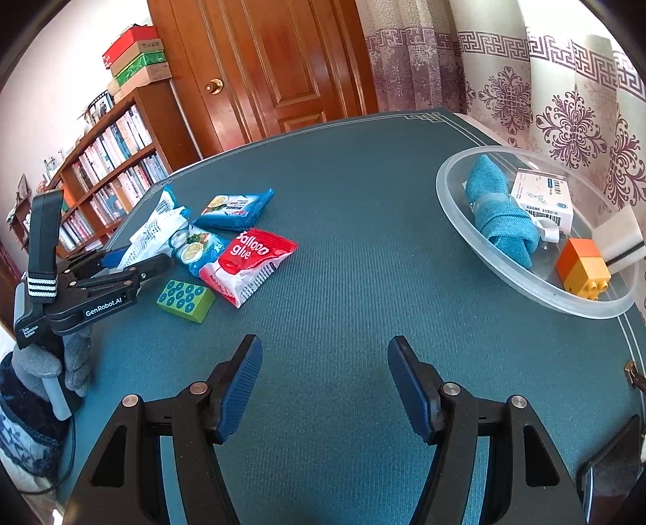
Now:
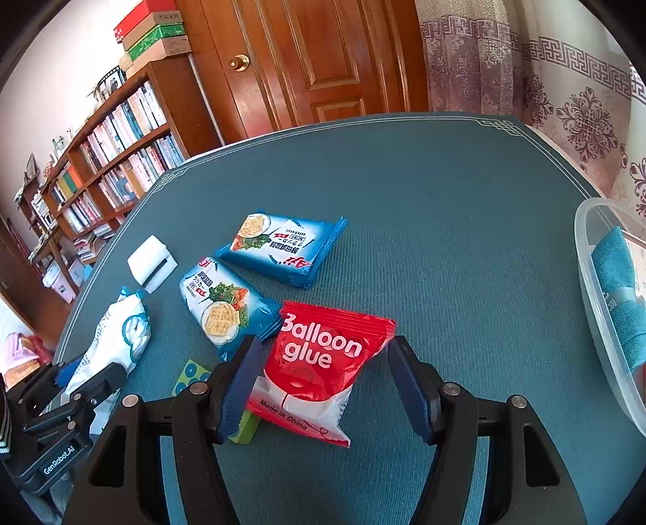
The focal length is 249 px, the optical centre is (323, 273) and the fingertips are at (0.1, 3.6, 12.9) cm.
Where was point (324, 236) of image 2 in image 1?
[257, 198]
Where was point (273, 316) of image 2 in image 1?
[224, 244]
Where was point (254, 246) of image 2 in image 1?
[216, 210]
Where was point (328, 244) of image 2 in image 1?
[260, 202]
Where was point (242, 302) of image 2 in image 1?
[205, 238]
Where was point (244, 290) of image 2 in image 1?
[207, 234]
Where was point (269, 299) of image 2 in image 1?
[222, 237]
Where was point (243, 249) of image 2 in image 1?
[209, 212]
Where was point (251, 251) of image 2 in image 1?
[214, 213]
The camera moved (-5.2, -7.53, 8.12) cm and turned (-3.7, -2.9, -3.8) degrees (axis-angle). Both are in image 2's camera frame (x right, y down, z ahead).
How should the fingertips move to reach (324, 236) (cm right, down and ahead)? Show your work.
Match in image 1: (257, 198)
Lens distortion: too large to triangulate
Estimated depth: about 16.8 cm
Right of the camera = (x - centre x) * depth / focal length = (324 - 323) * 16.8 / 249 = 0.1 cm
Down from the camera = (y - centre y) * depth / focal length = (236 - 273) * 16.8 / 249 = -2.5 cm
Offset = (right, down, depth) - fingertips = (0.1, -2.5, 16.8) - (0.1, 3.6, 12.9) = (0.0, -6.1, 3.9) cm
Is that point where the fingertips would close? no
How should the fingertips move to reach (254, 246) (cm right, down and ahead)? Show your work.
Match in image 1: (216, 210)
Lens distortion: too large to triangulate
Estimated depth: about 17.9 cm
Right of the camera: about -5.1 cm
Down from the camera: about -2.0 cm
Offset = (right, down, depth) - fingertips = (-5.1, -2.0, 17.9) - (0.1, 3.6, 12.9) = (-5.2, -5.6, 5.0) cm
Is that point where the fingertips would close? no
